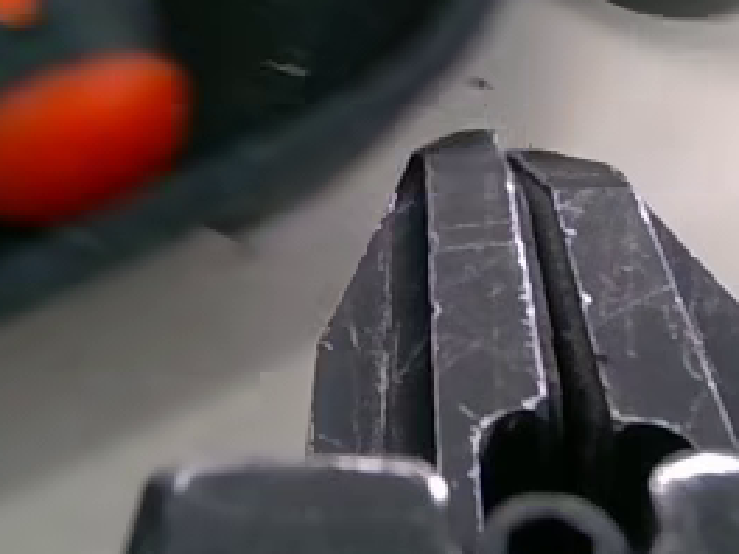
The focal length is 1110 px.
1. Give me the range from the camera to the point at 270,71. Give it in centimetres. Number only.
11.8
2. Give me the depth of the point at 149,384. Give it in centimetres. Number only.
12.4
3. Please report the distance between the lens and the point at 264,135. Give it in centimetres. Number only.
9.8
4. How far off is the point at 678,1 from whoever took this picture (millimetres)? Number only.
138
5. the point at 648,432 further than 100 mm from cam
no
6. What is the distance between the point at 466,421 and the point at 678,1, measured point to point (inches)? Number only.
3.6
